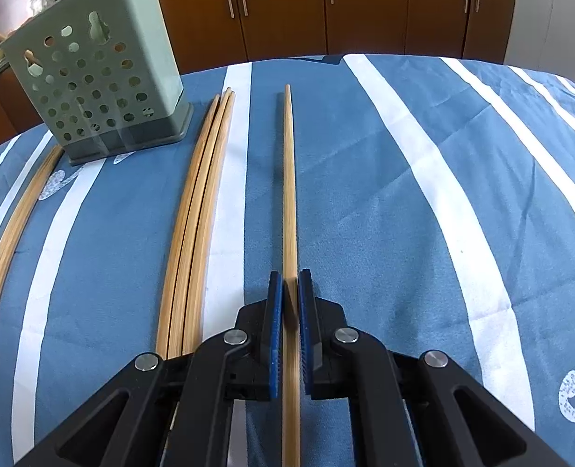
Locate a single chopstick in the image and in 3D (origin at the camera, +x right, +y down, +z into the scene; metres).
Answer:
(289,194), at (0.001, -0.022, 0.162)

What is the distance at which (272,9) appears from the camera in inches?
37.92

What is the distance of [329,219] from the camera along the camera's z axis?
0.154m

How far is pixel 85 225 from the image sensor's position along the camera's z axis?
0.554ft

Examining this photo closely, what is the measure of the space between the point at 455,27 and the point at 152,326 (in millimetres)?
1700

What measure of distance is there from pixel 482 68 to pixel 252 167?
335 millimetres

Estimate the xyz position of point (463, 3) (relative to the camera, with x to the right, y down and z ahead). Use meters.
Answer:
(0.900, -1.136, 0.902)

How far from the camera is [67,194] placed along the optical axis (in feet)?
0.626

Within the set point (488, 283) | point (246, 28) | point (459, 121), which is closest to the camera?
point (488, 283)

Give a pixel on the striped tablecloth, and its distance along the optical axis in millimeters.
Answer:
(385, 208), 154 millimeters

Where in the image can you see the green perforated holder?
(100, 82)

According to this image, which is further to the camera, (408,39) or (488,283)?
(408,39)

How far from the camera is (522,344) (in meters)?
0.098

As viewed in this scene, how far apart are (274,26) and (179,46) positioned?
44.0cm

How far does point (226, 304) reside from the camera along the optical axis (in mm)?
132

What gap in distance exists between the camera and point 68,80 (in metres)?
0.147

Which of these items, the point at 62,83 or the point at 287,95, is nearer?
the point at 62,83

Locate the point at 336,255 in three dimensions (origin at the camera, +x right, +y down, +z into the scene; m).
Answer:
(0.024, 0.011, 0.141)

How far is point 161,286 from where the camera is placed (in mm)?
139

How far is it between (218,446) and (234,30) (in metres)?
1.364
